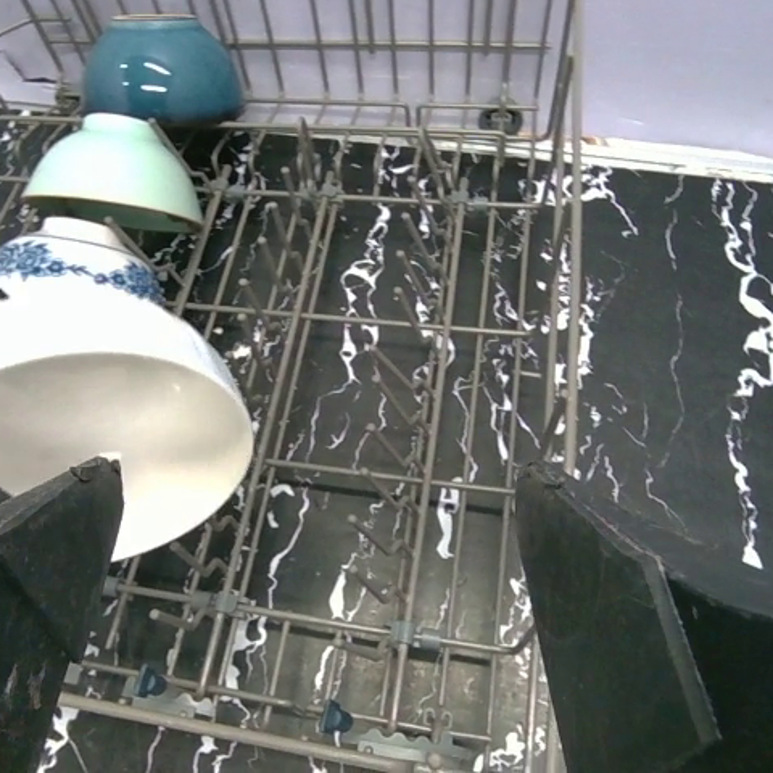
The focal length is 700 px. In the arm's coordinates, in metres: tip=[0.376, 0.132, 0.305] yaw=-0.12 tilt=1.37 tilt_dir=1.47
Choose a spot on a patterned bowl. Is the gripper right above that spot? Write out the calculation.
Patterned bowl: at (70, 266)
Spot straight below the gripper: (389, 659)
Offset right in the picture ≈ -0.167 m
Offset up in the picture ≈ 0.198 m
Picture right, in the arm's axes = (cos(yaw), sin(yaw)) = (cos(-0.12), sin(-0.12)) = (0.993, -0.120)
Picture up, in the arm's axes = (-sin(yaw), cos(yaw)) = (0.120, 0.993)
Move = offset right × picture right + offset up × picture up = -0.167 × (0.993, -0.120) + 0.198 × (0.120, 0.993) = (-0.142, 0.217) m
Target = tip + move = (0.376, 0.132) + (-0.142, 0.217) = (0.234, 0.349) m
Distance to move = √((-0.142)² + 0.217²) = 0.259 m
Lined up (within 0.02 m)? 0.259 ≥ 0.02, so no
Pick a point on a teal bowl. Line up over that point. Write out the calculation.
Teal bowl: at (160, 68)
Spot straight below the gripper: (389, 659)
Offset right in the picture ≈ -0.139 m
Offset up in the picture ≈ 0.379 m
Picture right, in the arm's axes = (cos(yaw), sin(yaw)) = (cos(-0.12), sin(-0.12)) = (0.993, -0.120)
Picture up, in the arm's axes = (-sin(yaw), cos(yaw)) = (0.120, 0.993)
Move = offset right × picture right + offset up × picture up = -0.139 × (0.993, -0.120) + 0.379 × (0.120, 0.993) = (-0.093, 0.393) m
Target = tip + move = (0.376, 0.132) + (-0.093, 0.393) = (0.283, 0.525) m
Distance to move = √((-0.093)² + 0.393²) = 0.404 m
Lined up before the move (within 0.02 m)? 0.404 ≥ 0.02, so no
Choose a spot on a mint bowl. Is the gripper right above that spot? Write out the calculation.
Mint bowl: at (113, 171)
Spot straight below the gripper: (389, 659)
Offset right in the picture ≈ -0.158 m
Offset up in the picture ≈ 0.280 m
Picture right, in the arm's axes = (cos(yaw), sin(yaw)) = (cos(-0.12), sin(-0.12)) = (0.993, -0.120)
Picture up, in the arm's axes = (-sin(yaw), cos(yaw)) = (0.120, 0.993)
Move = offset right × picture right + offset up × picture up = -0.158 × (0.993, -0.120) + 0.280 × (0.120, 0.993) = (-0.123, 0.297) m
Target = tip + move = (0.376, 0.132) + (-0.123, 0.297) = (0.253, 0.429) m
Distance to move = √((-0.123)² + 0.297²) = 0.321 m
Lined up (within 0.02 m)? 0.321 ≥ 0.02, so no
